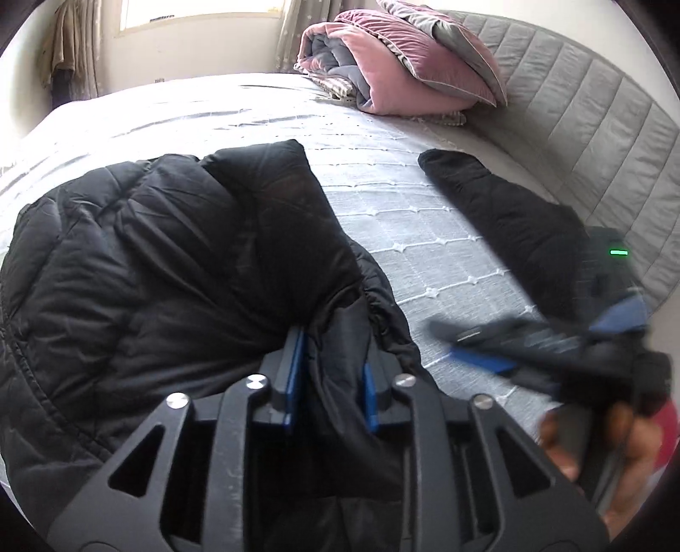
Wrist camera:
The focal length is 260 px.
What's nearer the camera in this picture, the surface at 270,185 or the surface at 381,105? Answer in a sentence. Out of the surface at 270,185 and the surface at 381,105, closest to the camera is the surface at 270,185.
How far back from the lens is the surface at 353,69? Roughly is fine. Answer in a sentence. Seen from the camera, the surface at 353,69 lies at a depth of 73 centimeters.
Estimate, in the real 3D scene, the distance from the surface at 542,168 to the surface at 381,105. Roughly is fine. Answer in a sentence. As the crow flies, the surface at 542,168 to the surface at 381,105 is 65 centimeters.
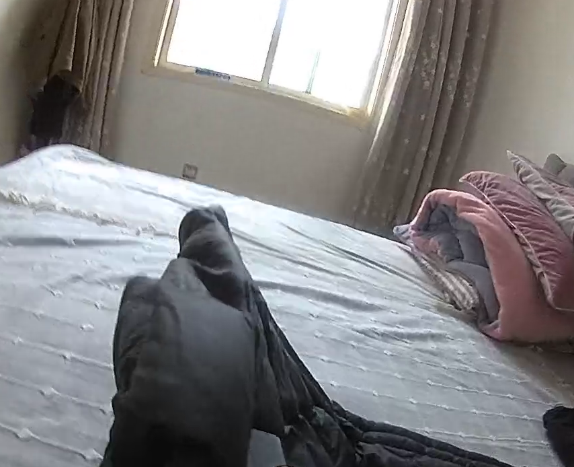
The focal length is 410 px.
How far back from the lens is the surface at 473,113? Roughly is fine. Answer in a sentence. Seen from the camera, the surface at 473,113 lies at a depth of 271 centimeters.
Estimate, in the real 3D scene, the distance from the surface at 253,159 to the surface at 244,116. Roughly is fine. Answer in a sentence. As the crow flies, the surface at 253,159 to the surface at 244,116 is 30 centimeters.
